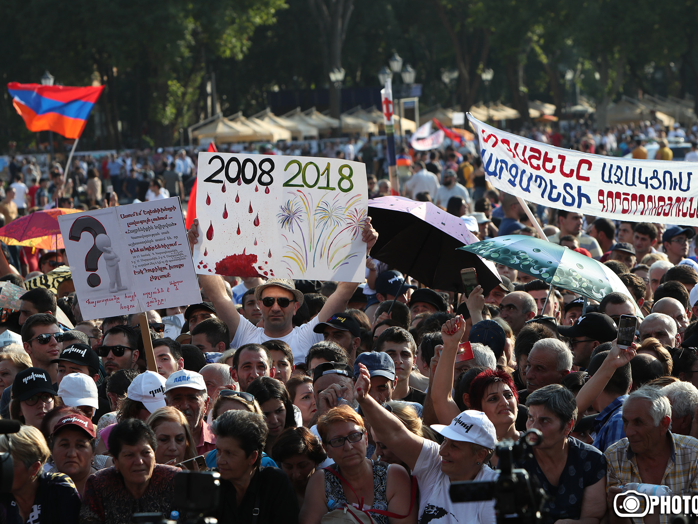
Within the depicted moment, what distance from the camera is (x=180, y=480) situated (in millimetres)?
6808

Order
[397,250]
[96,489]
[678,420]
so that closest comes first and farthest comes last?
[96,489] < [678,420] < [397,250]

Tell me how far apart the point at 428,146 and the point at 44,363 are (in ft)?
125

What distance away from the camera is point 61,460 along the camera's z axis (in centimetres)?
958

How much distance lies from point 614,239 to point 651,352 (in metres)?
12.5

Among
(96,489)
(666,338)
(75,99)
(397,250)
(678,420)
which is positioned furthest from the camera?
(75,99)

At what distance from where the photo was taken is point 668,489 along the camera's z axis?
8.72 m

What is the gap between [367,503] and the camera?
9078 mm

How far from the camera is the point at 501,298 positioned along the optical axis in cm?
1796

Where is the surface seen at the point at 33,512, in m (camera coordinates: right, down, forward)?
(-1.48, 1.17, 8.81)

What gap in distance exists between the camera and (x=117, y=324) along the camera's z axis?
15.8 metres

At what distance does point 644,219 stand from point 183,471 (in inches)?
404

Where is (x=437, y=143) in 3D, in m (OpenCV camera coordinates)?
(2.49, -3.34, 52.89)

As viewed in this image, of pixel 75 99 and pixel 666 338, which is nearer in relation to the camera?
pixel 666 338

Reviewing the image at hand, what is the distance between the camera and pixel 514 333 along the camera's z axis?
1574cm

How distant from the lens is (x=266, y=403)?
1062cm

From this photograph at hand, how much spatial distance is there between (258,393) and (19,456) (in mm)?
2132

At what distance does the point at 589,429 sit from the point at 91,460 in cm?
287

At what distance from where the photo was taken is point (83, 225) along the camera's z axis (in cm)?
1307

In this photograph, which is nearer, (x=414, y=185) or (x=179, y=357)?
(x=179, y=357)

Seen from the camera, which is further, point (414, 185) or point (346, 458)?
point (414, 185)

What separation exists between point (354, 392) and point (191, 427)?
950mm

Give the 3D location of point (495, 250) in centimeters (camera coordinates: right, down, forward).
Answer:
(111, -9, 1428)
